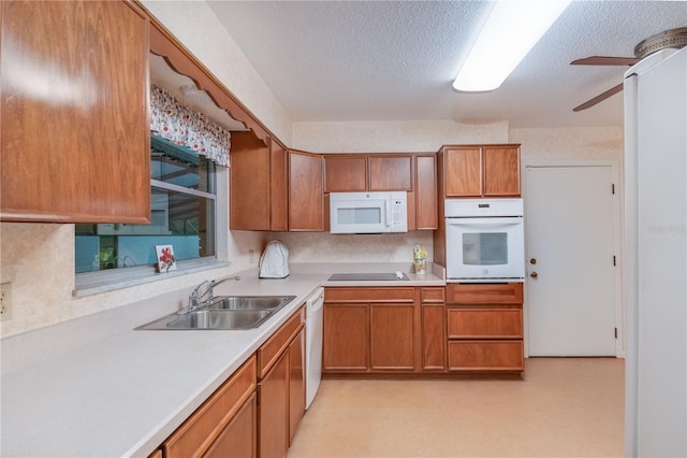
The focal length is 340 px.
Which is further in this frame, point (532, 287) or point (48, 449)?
point (532, 287)

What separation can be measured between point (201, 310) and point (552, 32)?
2531 millimetres

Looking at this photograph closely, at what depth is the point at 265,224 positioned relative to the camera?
2678 millimetres

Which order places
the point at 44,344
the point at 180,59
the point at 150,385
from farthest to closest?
the point at 180,59
the point at 44,344
the point at 150,385

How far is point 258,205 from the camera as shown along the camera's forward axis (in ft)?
8.82

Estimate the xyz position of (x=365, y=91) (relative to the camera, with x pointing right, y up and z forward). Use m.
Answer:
(0.18, 1.11, 2.76)

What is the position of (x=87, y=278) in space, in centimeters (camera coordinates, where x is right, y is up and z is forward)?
(-107, -21, 142)

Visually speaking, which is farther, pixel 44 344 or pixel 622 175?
pixel 622 175

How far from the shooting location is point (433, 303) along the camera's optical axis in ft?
9.68

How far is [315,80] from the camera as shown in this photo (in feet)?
8.37

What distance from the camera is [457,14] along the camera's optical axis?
1798 millimetres

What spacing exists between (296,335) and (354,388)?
1119mm

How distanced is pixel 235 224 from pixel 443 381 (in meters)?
2.20

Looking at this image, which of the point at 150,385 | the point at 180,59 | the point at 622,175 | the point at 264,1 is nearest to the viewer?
the point at 150,385

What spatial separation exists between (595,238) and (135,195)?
13.4 feet

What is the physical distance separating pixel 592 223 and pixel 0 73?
4.33 m

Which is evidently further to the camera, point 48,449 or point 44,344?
point 44,344

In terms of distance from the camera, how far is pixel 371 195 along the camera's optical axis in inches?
125

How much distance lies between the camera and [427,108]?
10.2 ft

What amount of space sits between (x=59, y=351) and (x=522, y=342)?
10.2 feet

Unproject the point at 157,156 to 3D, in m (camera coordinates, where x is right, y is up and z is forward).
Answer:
(-1.06, 0.41, 1.94)

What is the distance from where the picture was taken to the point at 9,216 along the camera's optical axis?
2.28ft

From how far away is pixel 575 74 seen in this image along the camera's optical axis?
2492 mm
